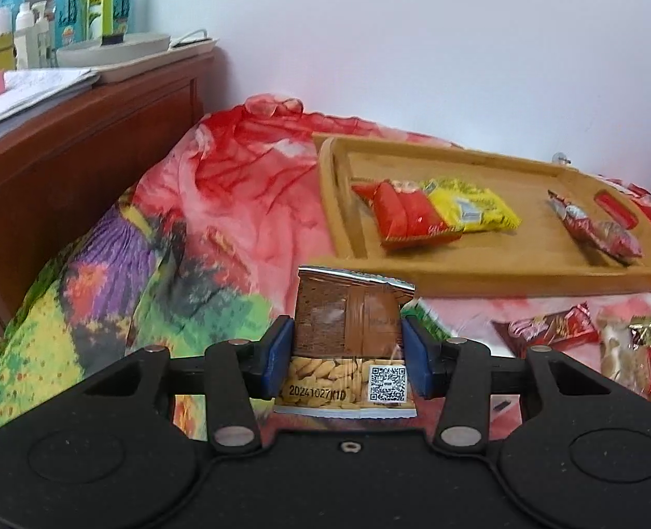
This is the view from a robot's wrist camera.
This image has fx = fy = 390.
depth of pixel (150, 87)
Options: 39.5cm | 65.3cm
39.5cm
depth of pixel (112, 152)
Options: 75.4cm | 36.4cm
36.4cm
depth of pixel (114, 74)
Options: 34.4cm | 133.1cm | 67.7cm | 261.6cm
34.4cm
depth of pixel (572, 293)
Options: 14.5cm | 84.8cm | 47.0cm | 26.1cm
26.1cm
